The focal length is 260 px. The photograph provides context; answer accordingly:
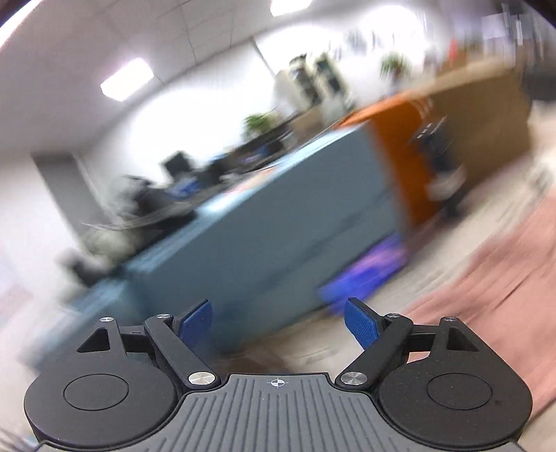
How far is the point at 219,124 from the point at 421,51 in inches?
141.40

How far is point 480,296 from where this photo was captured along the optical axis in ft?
0.95

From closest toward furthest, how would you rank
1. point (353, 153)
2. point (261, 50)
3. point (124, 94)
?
point (353, 153) → point (124, 94) → point (261, 50)

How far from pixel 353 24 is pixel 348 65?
81.3 cm

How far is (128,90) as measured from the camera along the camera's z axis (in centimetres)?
254.1

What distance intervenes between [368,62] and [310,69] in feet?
3.30

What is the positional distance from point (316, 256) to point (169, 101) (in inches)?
148.39

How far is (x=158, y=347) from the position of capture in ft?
0.24

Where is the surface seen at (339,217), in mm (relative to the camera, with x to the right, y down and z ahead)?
(101, -40, 441)

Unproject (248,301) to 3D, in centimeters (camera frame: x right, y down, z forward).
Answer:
(-5.2, 9.8, 41.0)

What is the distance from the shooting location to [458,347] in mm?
72

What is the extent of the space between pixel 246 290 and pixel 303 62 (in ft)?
11.68

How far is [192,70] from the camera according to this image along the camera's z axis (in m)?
3.00

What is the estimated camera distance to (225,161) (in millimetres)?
3120

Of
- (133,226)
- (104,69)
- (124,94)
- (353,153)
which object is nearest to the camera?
(133,226)

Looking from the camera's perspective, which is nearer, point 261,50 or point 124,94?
point 124,94

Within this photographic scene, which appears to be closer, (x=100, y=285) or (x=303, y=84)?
(x=100, y=285)

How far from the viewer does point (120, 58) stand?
5.855 feet

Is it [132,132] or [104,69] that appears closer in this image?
[104,69]

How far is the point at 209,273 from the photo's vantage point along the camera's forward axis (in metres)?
0.38

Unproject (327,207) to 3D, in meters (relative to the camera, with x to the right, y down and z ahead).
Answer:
(0.078, -0.055, 0.429)

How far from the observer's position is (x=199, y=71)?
9.926 feet

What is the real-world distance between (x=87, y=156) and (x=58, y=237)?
1753mm
